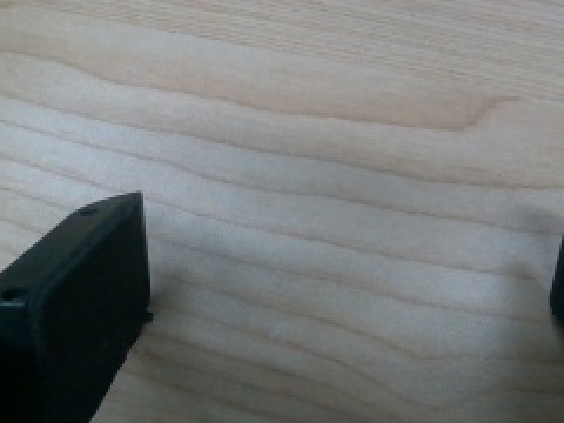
is the spot at <1, 116> further away than 0.2 meters from cam

no

how about the spot at <450, 334>, is it farther than 0.06 meters from the camera

yes

what depth is the spot at <170, 205> at

about 0.112 meters

Out of the spot at <285, 358> and the spot at <95, 85>, which is closer in?

the spot at <285, 358>

How far is the spot at <137, 179> to the spot at <285, 358>?

about 0.052 meters

Tell me the distance between the spot at <95, 85> and the spot at <1, 116>.

about 0.023 meters

The spot at <257, 200> from the spot at <450, 334>, distance?

about 0.048 meters

